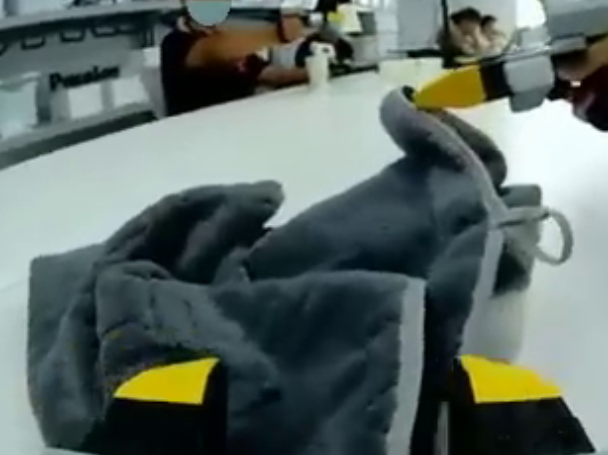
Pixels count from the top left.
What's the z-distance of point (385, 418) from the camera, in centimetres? 10.7 cm
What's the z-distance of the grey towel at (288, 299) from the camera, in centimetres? 16.5 cm
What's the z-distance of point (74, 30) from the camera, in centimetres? 218.4 cm
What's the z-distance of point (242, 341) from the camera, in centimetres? 16.0 cm
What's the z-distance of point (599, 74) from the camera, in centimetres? 23.7 cm
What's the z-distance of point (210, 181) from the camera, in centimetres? 50.4 cm
